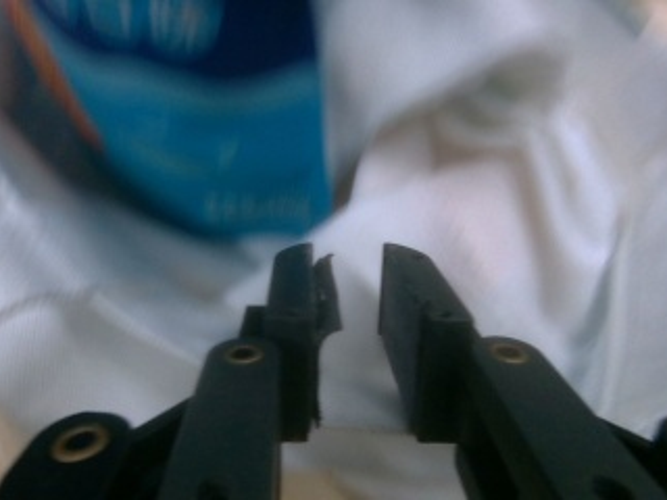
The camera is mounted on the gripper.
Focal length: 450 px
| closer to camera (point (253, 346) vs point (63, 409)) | point (253, 346) |
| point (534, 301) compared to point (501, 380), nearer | point (501, 380) |
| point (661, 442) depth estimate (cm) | 6.3 |
